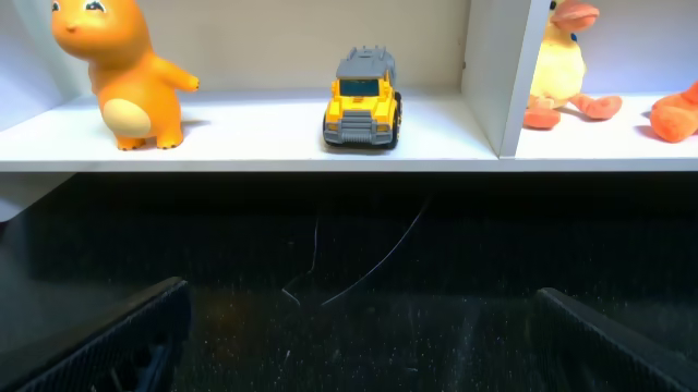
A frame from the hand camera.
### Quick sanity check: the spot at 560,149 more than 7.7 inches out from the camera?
yes

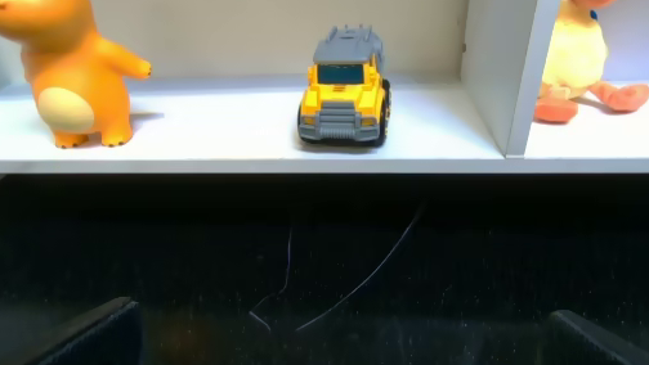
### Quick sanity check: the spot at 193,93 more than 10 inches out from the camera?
yes

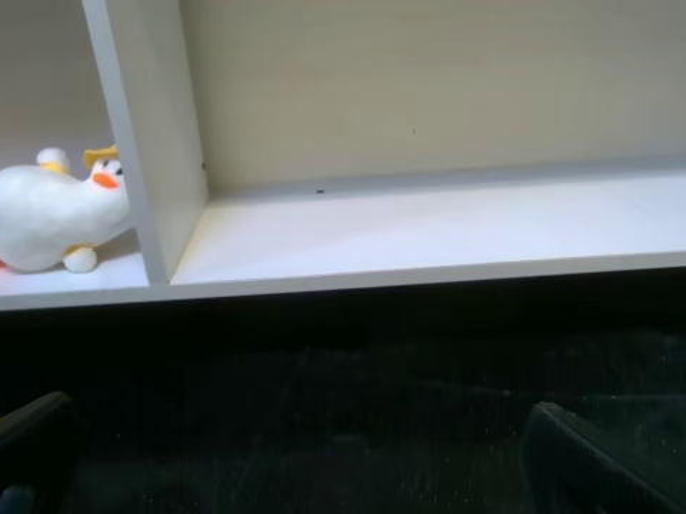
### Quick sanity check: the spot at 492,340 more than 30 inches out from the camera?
no

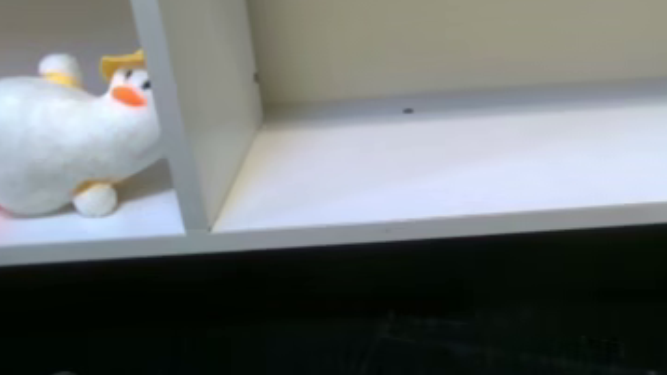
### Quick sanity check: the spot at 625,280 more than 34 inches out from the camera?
no

